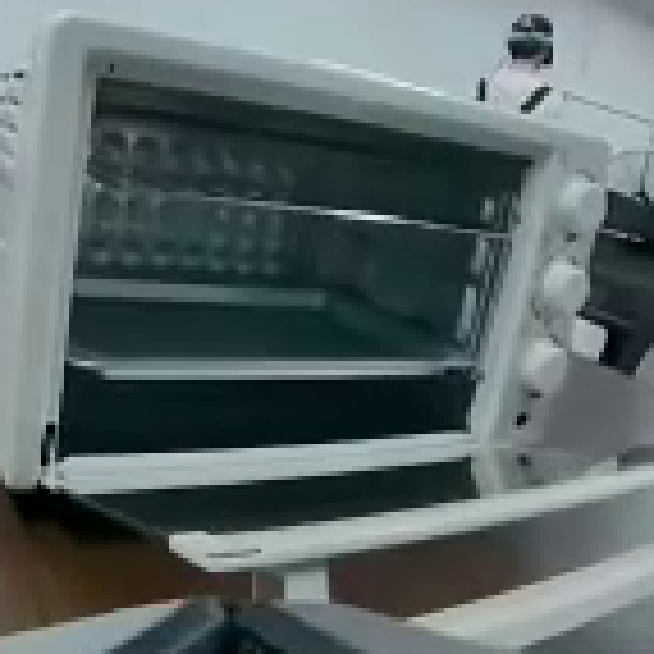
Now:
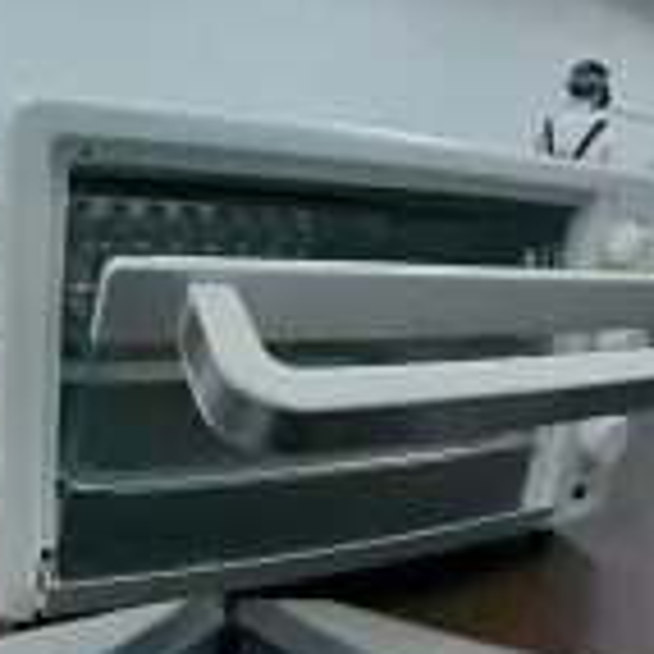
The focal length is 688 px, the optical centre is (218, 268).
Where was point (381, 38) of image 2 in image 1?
[361, 11]
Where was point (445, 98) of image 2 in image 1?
[420, 75]
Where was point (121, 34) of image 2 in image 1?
out of view
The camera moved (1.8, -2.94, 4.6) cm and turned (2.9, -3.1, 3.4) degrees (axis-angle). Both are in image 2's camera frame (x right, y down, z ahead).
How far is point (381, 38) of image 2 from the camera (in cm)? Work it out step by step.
In image 1: (361, 11)
Lens distortion: too large to triangulate
Depth by eye: about 412.5 cm
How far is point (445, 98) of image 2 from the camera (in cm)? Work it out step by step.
In image 1: (420, 75)
Lens distortion: too large to triangulate
Depth by eye: about 433.8 cm
